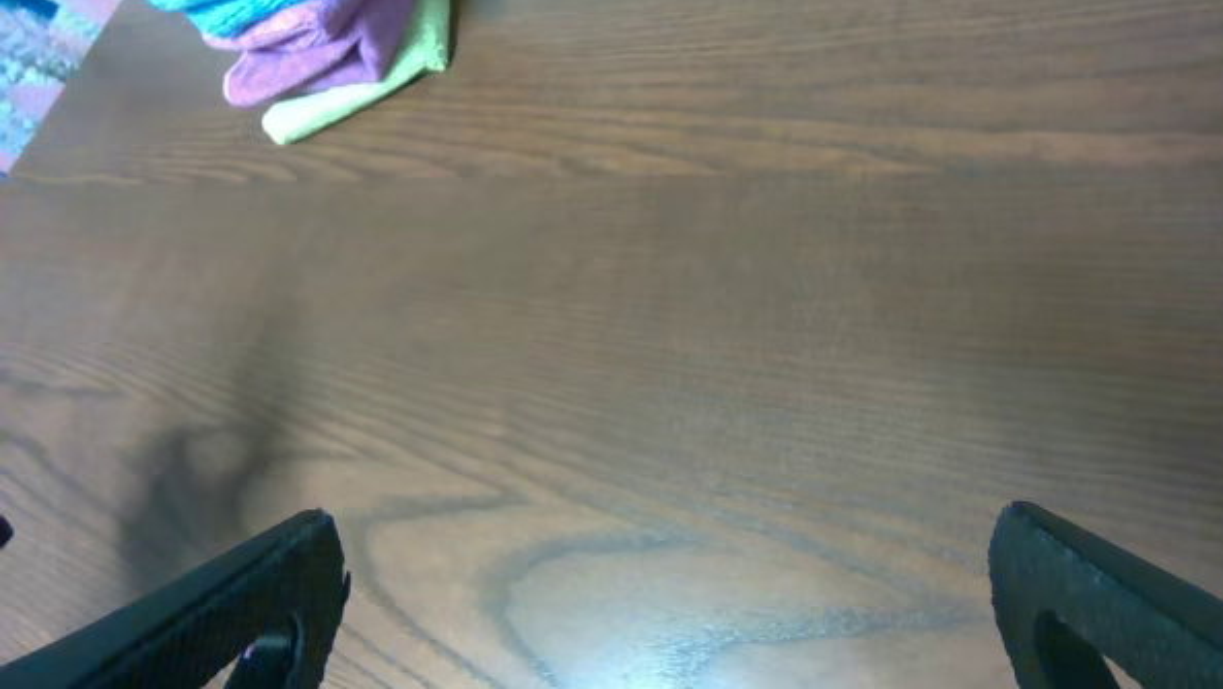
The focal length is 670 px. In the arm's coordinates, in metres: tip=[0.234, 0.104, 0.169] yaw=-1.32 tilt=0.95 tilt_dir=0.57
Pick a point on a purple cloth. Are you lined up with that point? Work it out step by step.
Purple cloth: pixel (310, 21)
Going straight down, the gripper lands at: (850, 612)
Gap right in the image ≈ -0.275 m
Gap up in the image ≈ 0.334 m
Image right, in the arm's axes = (cos(yaw), sin(yaw)) = (cos(-1.32), sin(-1.32)) = (0.248, -0.969)
Image up, in the arm's axes = (-sin(yaw), cos(yaw)) = (0.969, 0.248)
Move = gap right · image right + gap up · image up = -0.275 · (0.248, -0.969) + 0.334 · (0.969, 0.248) = (0.255, 0.349) m
New position = tip + move = (0.234, 0.104) + (0.255, 0.349) = (0.489, 0.453) m
Length of the move = √(0.255² + 0.349²) = 0.432 m
Lined up (within 0.02 m)? 0.432 ≥ 0.02, so no
